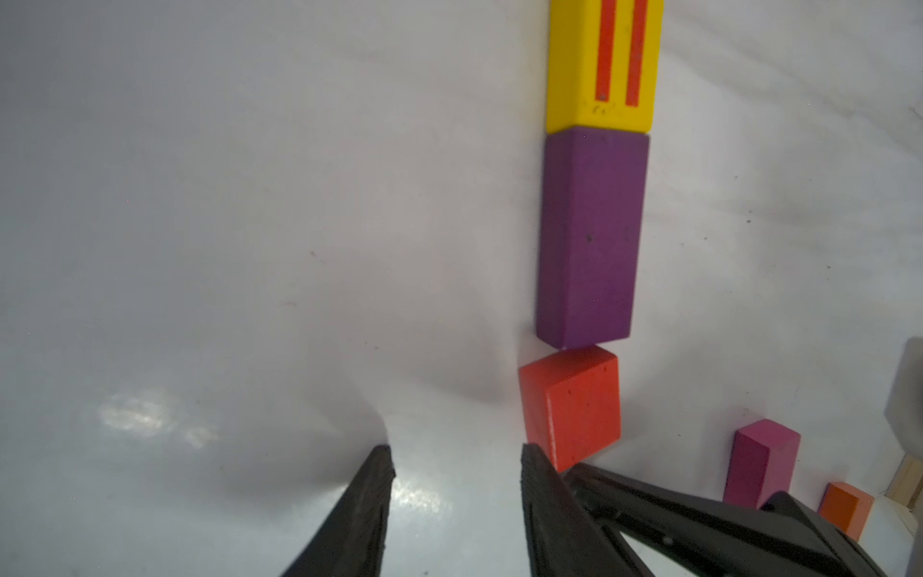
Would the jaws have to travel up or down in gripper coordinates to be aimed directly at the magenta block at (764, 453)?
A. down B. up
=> A. down
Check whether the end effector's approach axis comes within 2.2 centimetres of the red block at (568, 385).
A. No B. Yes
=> A. No
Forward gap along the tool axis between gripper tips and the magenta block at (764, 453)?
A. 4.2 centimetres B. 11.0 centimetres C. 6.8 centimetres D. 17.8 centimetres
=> A. 4.2 centimetres
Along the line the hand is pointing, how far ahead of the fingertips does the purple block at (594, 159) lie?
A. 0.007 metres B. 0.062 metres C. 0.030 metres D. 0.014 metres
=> C. 0.030 metres
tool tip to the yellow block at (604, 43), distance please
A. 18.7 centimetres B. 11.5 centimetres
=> B. 11.5 centimetres
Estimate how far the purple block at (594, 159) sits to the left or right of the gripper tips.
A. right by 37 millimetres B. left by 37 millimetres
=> A. right by 37 millimetres
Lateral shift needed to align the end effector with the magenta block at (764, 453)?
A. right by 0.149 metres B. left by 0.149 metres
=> A. right by 0.149 metres
